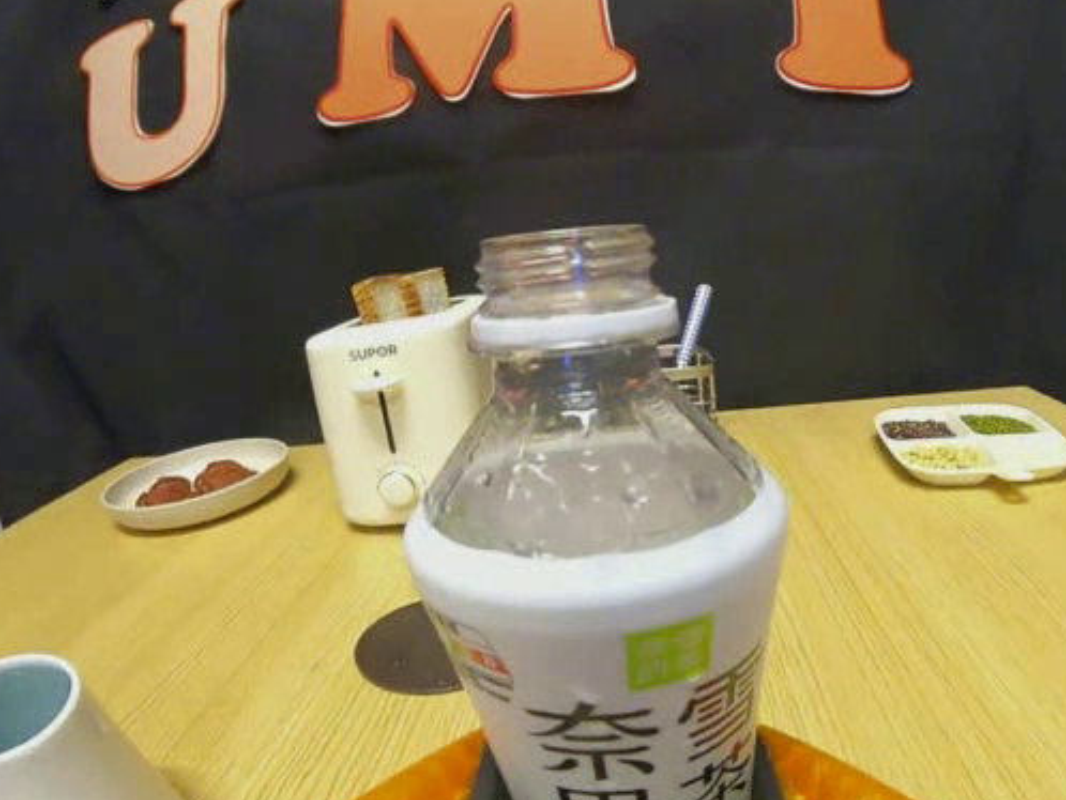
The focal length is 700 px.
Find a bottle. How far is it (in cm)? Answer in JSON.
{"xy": [602, 518], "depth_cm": 8.5}
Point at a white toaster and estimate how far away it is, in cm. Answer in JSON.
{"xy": [403, 379], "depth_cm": 44.9}
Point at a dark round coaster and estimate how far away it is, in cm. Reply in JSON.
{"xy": [403, 651], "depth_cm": 32.9}
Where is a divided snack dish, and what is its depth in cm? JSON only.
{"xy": [1011, 448], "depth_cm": 47.9}
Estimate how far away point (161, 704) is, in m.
0.278
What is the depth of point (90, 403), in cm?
81.1
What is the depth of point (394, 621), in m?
0.358
